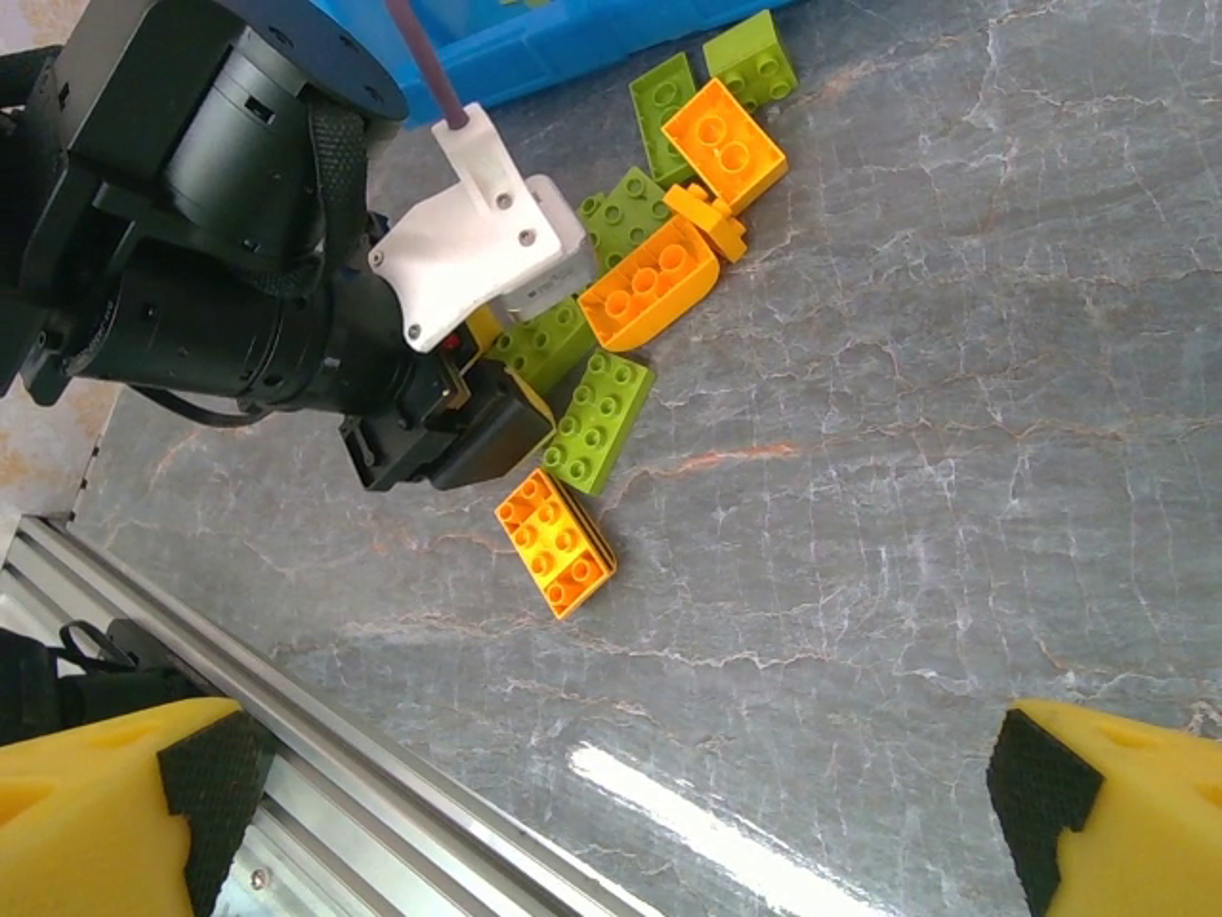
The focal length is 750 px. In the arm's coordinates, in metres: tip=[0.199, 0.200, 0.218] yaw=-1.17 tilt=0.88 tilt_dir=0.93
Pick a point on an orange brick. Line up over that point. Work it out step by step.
Orange brick: at (556, 541)
Going straight down, the gripper lands at: (927, 687)
Gap right in the image ≈ -0.145 m
Gap up in the image ≈ 0.061 m
Image right, in the arm's axes = (cos(yaw), sin(yaw)) = (cos(-1.17), sin(-1.17)) = (0.390, -0.921)
Image up, in the arm's axes = (-sin(yaw), cos(yaw)) = (0.921, 0.390)
Move = gap right * image right + gap up * image up = -0.145 * (0.390, -0.921) + 0.061 * (0.921, 0.390) = (0.000, 0.157) m
New position = tip + move = (0.199, 0.200) + (0.000, 0.157) = (0.199, 0.357) m
Length of the move = sqrt(0.000^2 + 0.157^2) = 0.157 m
Already lined up (within 0.02 m)? 0.157 >= 0.02, so no
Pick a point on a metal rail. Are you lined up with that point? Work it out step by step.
Metal rail: at (289, 726)
Going straight down, the gripper lands at: (927, 687)
Gap right in the image ≈ -0.345 m
Gap up in the image ≈ -0.025 m
Image right, in the arm's axes = (cos(yaw), sin(yaw)) = (cos(-1.17), sin(-1.17)) = (0.390, -0.921)
Image up, in the arm's axes = (-sin(yaw), cos(yaw)) = (0.921, 0.390)
Move = gap right * image right + gap up * image up = -0.345 * (0.390, -0.921) + (-0.025) * (0.921, 0.390) = (-0.158, 0.308) m
New position = tip + move = (0.199, 0.200) + (-0.158, 0.308) = (0.041, 0.508) m
Length of the move = sqrt((-0.158)^2 + 0.308^2) = 0.346 m
Lined up (within 0.02 m)? 0.346 >= 0.02, so no
